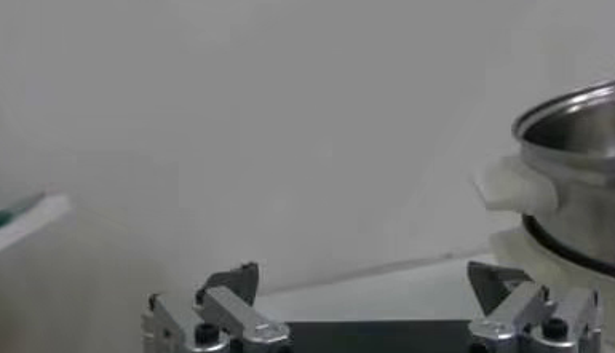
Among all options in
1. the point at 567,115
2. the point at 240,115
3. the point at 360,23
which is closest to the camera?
the point at 567,115

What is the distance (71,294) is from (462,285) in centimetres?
55.7

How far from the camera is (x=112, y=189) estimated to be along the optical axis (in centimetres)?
74.3

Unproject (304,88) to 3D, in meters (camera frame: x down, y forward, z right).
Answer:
(-0.113, 0.674, -0.004)

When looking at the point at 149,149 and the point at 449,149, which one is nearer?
the point at 449,149

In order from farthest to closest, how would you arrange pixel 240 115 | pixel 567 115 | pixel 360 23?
pixel 240 115
pixel 360 23
pixel 567 115

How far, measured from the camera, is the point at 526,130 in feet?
1.30

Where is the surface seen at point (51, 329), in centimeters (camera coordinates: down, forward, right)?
(22.7, 81.2, -37.9)

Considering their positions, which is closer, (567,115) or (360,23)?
(567,115)

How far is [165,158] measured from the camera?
72.2 cm

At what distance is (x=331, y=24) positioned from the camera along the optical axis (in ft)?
2.13

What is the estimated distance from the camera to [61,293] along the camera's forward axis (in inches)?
31.28

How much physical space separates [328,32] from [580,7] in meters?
0.31

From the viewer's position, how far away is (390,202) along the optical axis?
698 millimetres

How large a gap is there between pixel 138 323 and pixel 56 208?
25.9 centimetres

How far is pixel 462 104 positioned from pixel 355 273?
27.0 centimetres

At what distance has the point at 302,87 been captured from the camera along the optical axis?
0.67 metres

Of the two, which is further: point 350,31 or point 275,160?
point 275,160

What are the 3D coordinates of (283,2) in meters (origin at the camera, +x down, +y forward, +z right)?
(-0.218, 0.650, -0.030)

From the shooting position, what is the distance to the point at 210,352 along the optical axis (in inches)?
6.25

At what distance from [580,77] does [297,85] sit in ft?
1.16

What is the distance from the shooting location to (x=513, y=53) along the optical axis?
62.9 centimetres

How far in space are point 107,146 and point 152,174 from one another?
0.07 metres
